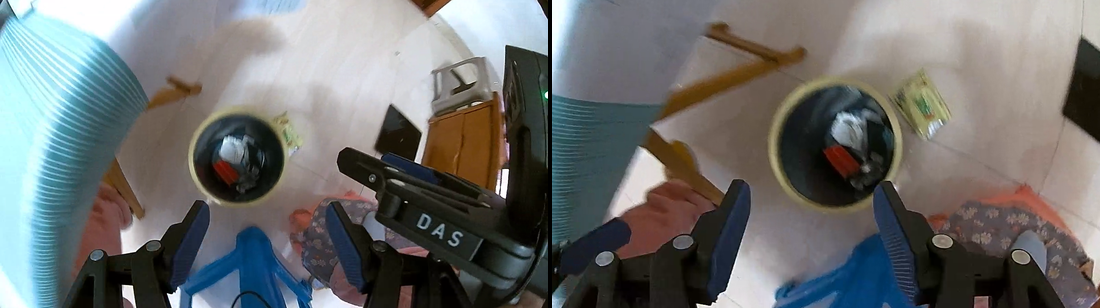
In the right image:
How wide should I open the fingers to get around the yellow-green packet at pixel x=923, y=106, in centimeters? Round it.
around 15 centimetres
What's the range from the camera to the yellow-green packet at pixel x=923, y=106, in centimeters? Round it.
around 66 centimetres
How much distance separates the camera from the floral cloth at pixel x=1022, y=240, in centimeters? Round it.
around 29 centimetres
